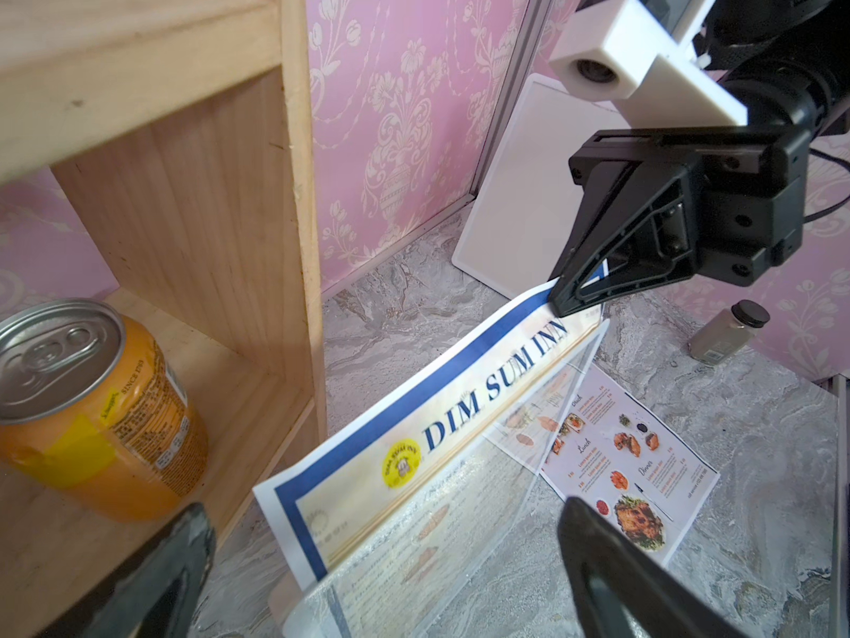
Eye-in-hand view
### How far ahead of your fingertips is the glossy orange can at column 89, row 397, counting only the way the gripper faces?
That'd be 0.042 meters.

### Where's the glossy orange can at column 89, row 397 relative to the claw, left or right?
Left for the glossy orange can at column 89, row 397.

